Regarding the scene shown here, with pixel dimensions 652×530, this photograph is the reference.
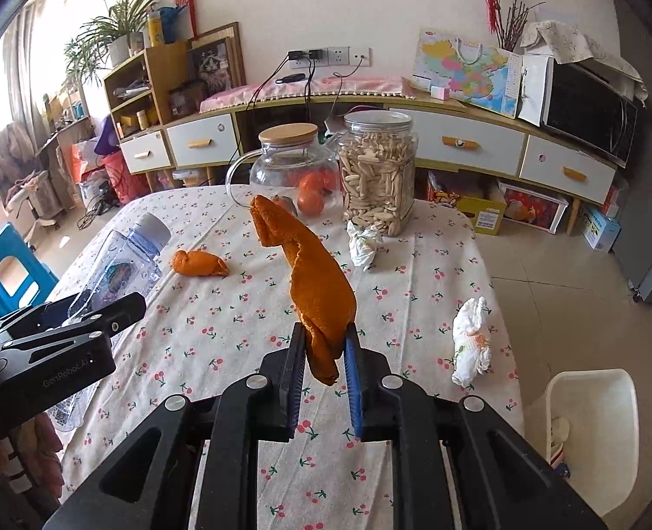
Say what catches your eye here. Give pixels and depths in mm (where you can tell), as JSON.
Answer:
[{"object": "long curled orange peel", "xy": [313, 287], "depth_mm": 109}, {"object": "wooden lid", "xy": [288, 133], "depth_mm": 325}, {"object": "white plastic bin", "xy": [586, 434]}, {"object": "crumpled white tissue", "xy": [363, 243], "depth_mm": 302}]

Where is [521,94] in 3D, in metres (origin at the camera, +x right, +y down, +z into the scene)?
(0.699, -0.613, 0.608)

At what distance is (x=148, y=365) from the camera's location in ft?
0.74

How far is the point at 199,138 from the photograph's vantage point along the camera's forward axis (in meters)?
0.92

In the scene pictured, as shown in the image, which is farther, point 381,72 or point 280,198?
point 381,72

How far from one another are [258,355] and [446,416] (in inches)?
8.01

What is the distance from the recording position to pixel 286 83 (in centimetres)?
78.2

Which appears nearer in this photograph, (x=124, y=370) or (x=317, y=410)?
(x=317, y=410)

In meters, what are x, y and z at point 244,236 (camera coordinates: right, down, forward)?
(-0.117, -0.041, 0.369)

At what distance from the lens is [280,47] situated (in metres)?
0.84

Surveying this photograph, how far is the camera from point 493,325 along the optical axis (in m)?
0.24

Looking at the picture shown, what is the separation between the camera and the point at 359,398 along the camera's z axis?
71 mm

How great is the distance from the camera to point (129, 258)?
0.15 m

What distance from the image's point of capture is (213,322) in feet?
0.88

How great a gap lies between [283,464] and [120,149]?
1683 mm

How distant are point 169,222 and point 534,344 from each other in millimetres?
874

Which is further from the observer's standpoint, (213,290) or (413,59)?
(413,59)

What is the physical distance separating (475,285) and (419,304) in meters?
0.09
